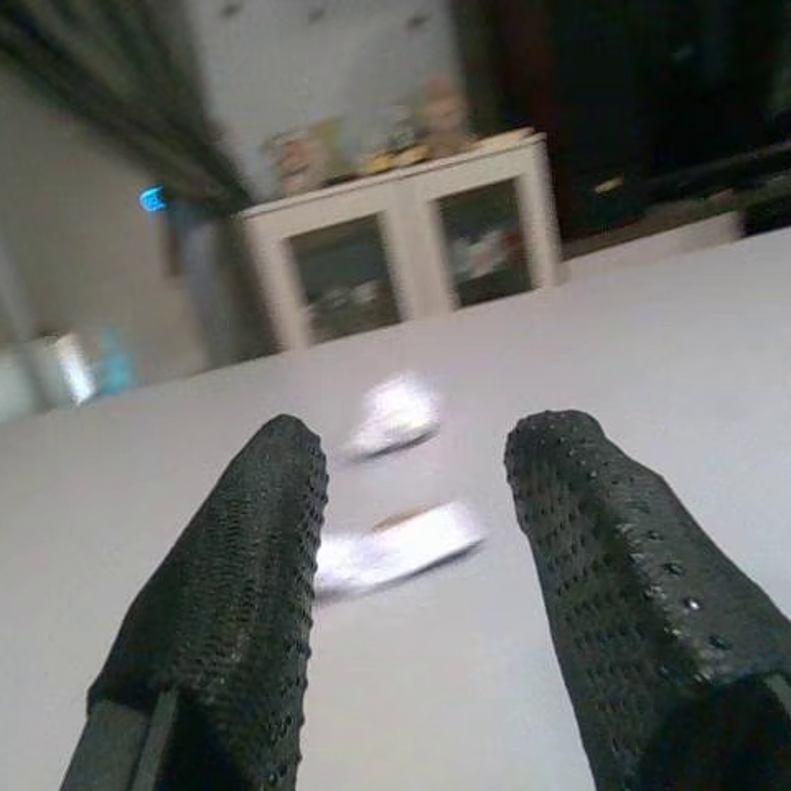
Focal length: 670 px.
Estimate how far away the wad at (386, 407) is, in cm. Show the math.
True size ≈ 4.6 cm
Opposite edges: (379, 386), (401, 447)
Apparent size = √((401 − 379)² + (447 − 386)²) = 65 px
Distance = focal length × true size ÷ apparent size = 670 × 4.6 ÷ 65 = 47.4 cm
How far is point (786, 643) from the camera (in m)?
0.06
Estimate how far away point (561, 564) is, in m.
0.08
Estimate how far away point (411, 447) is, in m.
0.45
